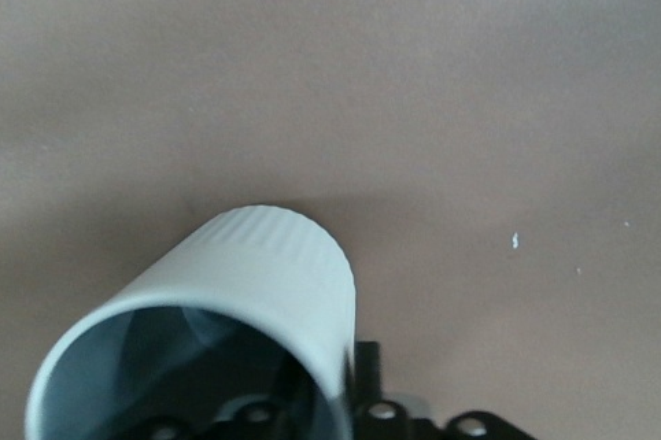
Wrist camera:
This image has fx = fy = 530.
left or right the cup at x=247, y=298 = left
